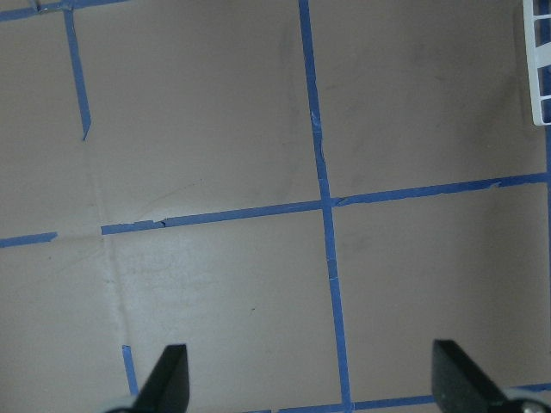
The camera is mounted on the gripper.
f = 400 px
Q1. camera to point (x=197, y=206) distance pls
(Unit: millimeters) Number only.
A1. 437

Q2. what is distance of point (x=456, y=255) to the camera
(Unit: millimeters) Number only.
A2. 434

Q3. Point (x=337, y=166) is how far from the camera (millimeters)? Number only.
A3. 425

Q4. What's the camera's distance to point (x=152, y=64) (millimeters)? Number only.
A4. 418

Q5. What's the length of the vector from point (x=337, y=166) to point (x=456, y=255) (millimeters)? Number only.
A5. 163

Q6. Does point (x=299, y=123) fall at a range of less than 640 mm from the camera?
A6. yep

